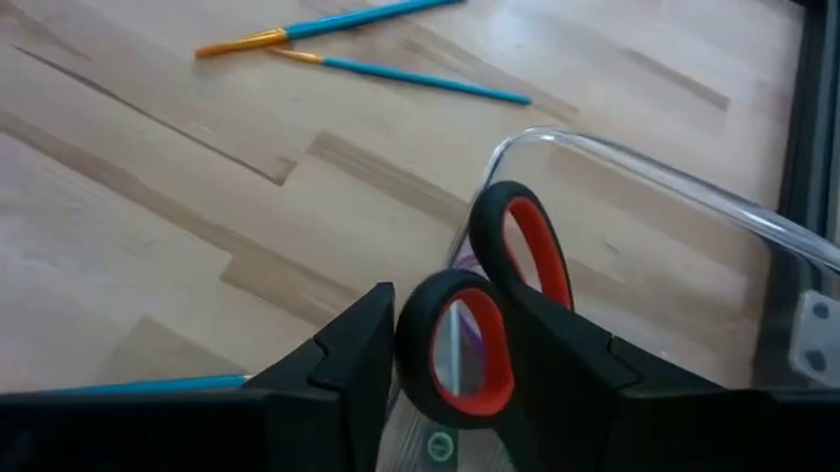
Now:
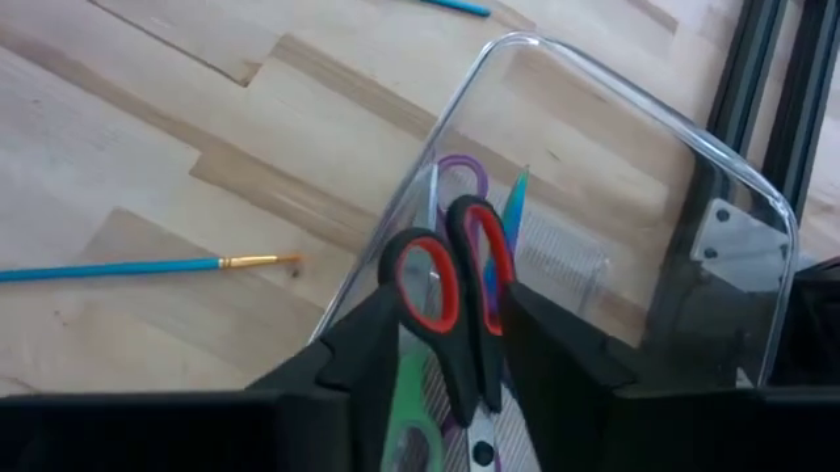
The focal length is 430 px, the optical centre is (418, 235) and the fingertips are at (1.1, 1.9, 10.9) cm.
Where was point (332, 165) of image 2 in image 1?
[369, 264]
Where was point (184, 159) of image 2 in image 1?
[215, 263]
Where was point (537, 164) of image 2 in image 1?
[591, 257]
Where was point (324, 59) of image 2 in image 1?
[361, 154]
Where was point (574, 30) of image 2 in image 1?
[619, 114]
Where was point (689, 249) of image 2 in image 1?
[785, 352]
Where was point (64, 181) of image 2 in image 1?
[93, 288]
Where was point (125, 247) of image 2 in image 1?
[147, 359]
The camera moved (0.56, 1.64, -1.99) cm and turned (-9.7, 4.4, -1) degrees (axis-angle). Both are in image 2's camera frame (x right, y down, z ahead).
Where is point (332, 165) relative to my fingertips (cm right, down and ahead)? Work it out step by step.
Same point in image 1: (369, 264)
Lens distortion: small
Corrected for the turn = (369, 264) rotated by (9.7, -4.4, 1) degrees = (335, 190)
Shift in y = 190 - 165 = 25 px
Pixels from centre = 190 - 235 = -45 px
Depth = (focal length · move down - pixels from centre · move ahead) / shift = (430 · 1.64 - (-45) · (-1.99)) / 25 = (705.2 - 89.55) / 25 = 615.65 / 25 = 24.6 cm
Right of the camera = (x - centre x) · depth / focal length = (332 - 418) · 24.6 / 430 = -4.9 cm
Down from the camera = (y - centre y) · depth / focal length = (165 - 235) · 24.6 / 430 = -4.0 cm
From the fingertips = (right, down, depth) - fingertips = (-4.9, -4.0, 24.6) - (1.1, 1.9, 10.9) = (-6.0, -5.9, 13.7) cm
Would closing now pinch that exact spot? no
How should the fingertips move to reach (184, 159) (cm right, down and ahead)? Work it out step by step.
Same point in image 1: (215, 263)
Lens distortion: small
Corrected for the turn = (215, 263) rotated by (9.7, -4.4, 1) degrees = (172, 186)
Shift in y = 186 - 159 = 27 px
Pixels from centre = 186 - 235 = -49 px
Depth = (focal length · move down - pixels from centre · move ahead) / shift = (430 · 1.64 - (-49) · (-1.99)) / 27 = (705.2 - 97.51) / 27 = 607.69 / 27 = 22.5 cm
Right of the camera ≈ -12.4 cm
Down from the camera ≈ -4.0 cm
From the fingertips = (right, down, depth) - fingertips = (-12.4, -4.0, 22.5) - (1.1, 1.9, 10.9) = (-13.5, -5.9, 11.6) cm
Would closing now pinch that exact spot? no
